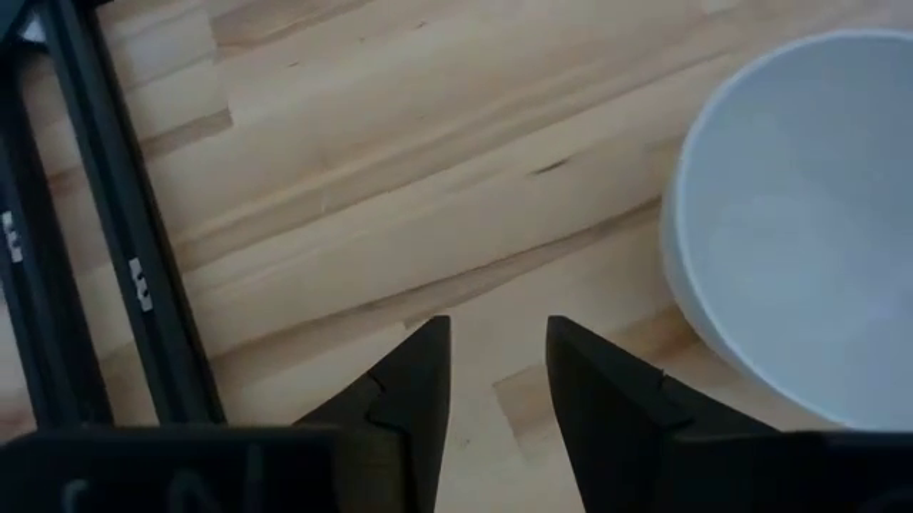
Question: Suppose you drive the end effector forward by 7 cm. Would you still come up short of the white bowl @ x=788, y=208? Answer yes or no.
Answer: yes

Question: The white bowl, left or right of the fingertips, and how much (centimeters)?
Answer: 15.5 cm to the right

